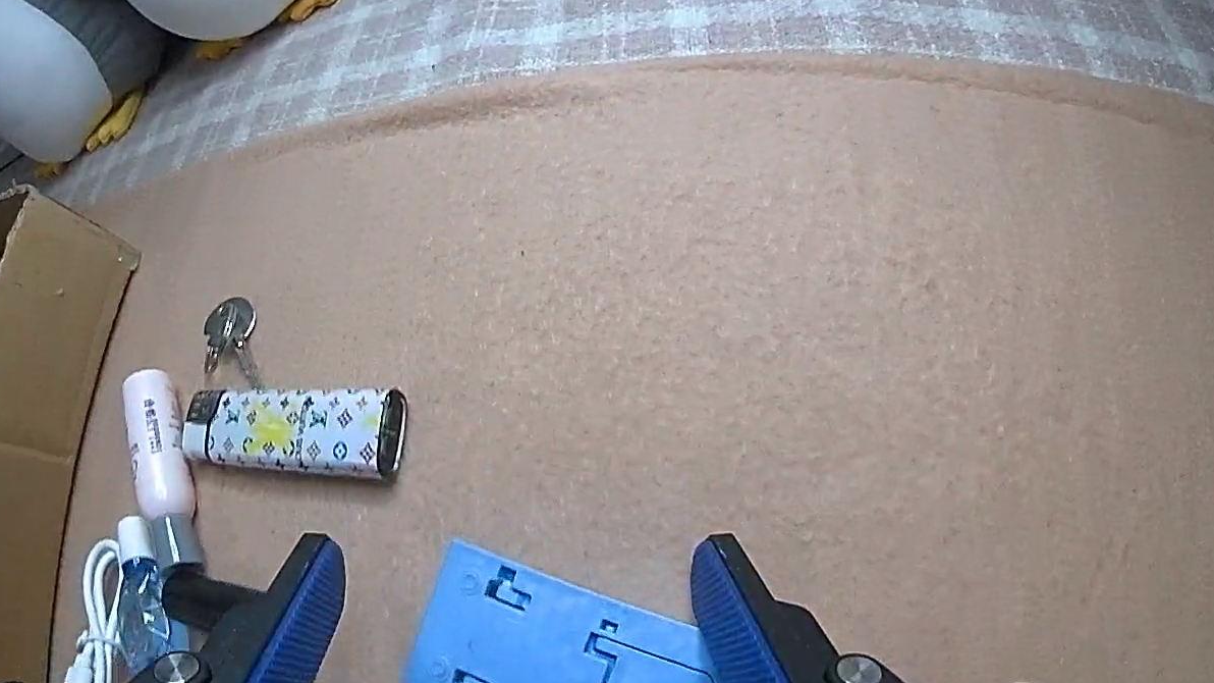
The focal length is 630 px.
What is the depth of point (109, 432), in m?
0.22
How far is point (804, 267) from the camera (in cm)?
13.1
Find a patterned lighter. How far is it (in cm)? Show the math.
Pixel: (350, 434)
Opposite edges: (290, 471), (297, 389)
Size in the image = sqrt((297 - 290)^2 + (471 - 389)^2) = 82 px
Actual size ≈ 2.2 cm
Distance from the camera = focal length * actual size / size in the image = 630 * 2.2 / 82 = 16.9 cm
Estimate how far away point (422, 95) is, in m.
0.20
